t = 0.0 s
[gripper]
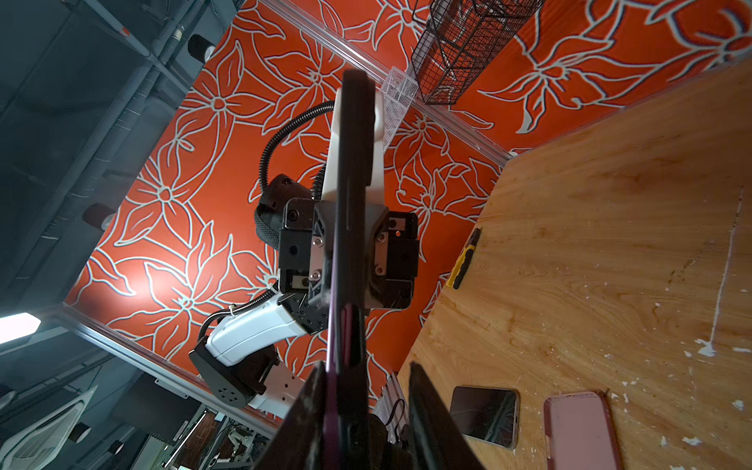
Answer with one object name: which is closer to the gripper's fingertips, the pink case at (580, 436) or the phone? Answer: pink case
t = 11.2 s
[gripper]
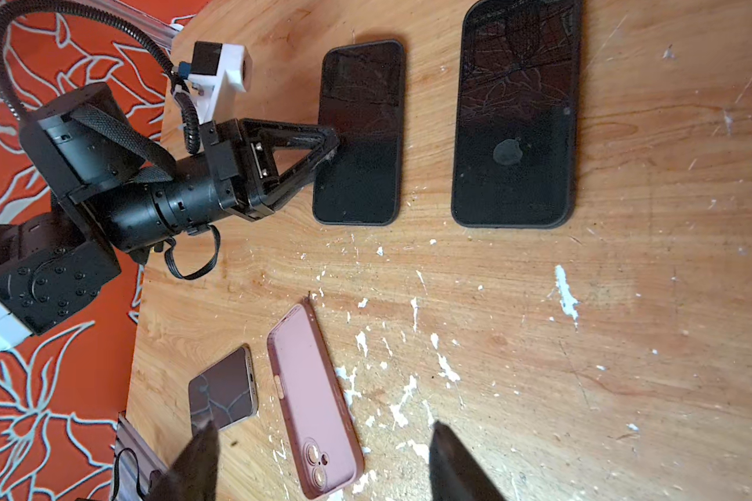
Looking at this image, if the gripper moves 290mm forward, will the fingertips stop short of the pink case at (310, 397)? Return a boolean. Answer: false
